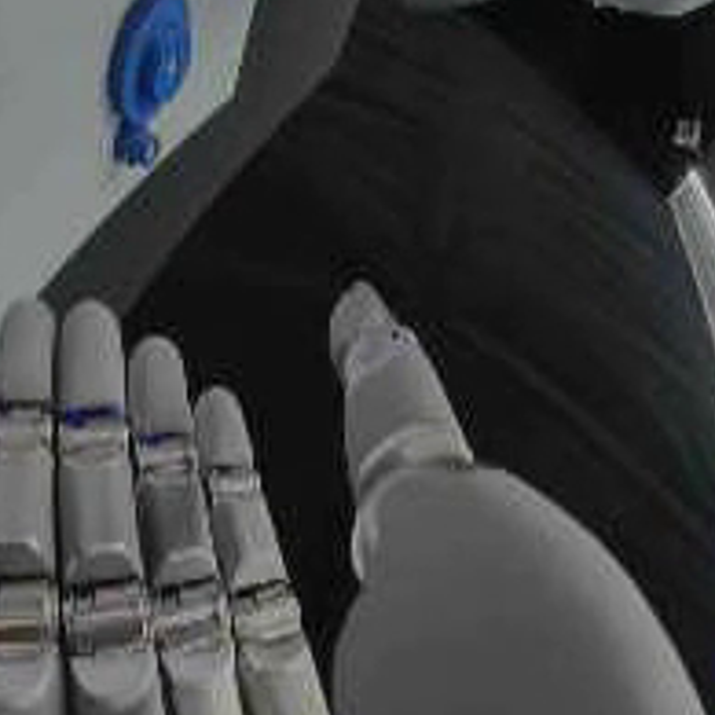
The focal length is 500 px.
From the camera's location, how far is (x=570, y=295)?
4.284 ft

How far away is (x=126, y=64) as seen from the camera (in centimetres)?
21.3

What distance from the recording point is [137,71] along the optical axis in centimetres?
22.5

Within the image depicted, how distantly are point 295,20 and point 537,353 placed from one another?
0.806 meters

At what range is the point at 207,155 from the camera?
0.439m

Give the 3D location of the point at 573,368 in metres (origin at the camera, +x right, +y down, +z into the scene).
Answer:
(0.517, 0.006, 1.130)

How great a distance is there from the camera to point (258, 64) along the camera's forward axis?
46.1 centimetres

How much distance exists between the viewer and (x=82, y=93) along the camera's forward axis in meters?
0.202

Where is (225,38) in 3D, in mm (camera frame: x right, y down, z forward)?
(-92, -189, 335)

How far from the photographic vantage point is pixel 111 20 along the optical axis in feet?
0.648

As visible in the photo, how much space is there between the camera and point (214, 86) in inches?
14.18

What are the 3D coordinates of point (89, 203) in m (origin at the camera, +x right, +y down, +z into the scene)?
(-0.146, -0.074, 0.251)

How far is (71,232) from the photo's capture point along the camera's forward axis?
0.243 meters
